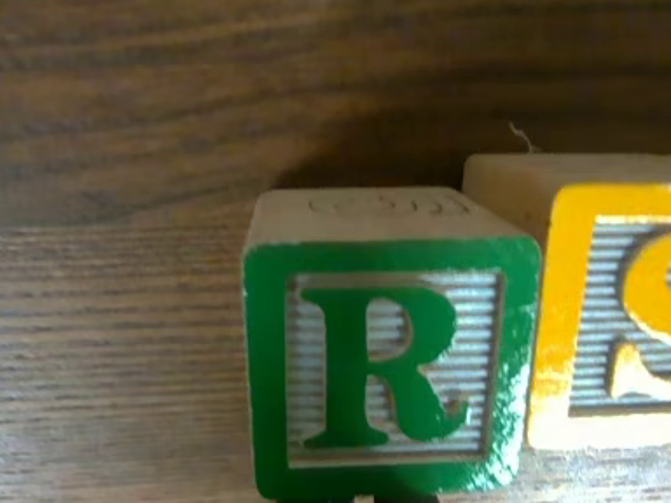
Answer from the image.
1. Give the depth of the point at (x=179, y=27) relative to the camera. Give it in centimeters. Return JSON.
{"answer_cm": 7.8}
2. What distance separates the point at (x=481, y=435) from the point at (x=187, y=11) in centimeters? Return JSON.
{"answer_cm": 6.6}
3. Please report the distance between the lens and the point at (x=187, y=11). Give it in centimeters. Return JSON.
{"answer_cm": 7.7}
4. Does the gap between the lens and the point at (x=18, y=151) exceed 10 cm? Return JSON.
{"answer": false}
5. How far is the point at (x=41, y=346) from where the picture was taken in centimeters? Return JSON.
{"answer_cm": 8.8}
